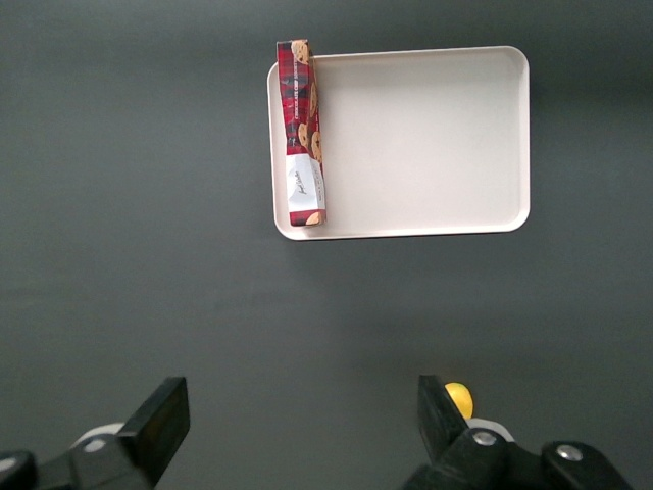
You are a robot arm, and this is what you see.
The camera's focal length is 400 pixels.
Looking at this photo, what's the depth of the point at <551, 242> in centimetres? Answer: 55.7 centimetres
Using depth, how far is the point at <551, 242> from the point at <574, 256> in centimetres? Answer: 3.9 centimetres
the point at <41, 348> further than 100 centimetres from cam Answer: No
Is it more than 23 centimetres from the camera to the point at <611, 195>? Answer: Yes
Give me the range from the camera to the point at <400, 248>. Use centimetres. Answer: 56.5 centimetres
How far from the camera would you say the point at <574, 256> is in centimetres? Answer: 55.6 centimetres
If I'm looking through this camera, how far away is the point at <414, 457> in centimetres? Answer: 57.8 centimetres
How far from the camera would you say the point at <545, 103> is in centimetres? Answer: 54.8 centimetres
